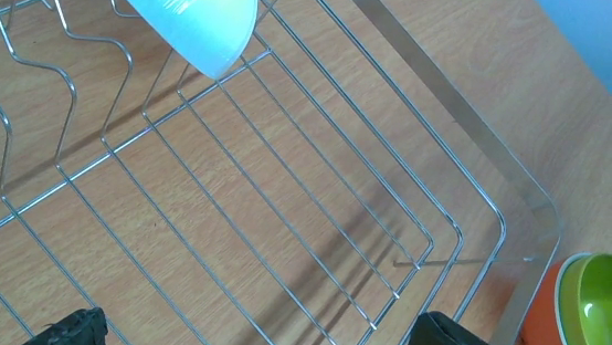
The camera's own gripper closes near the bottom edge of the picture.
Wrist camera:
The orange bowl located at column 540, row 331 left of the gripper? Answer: no
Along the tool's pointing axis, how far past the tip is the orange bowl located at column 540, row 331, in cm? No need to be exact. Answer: About 18cm, forward only.
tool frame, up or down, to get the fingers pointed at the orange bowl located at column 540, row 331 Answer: Move the gripper down.
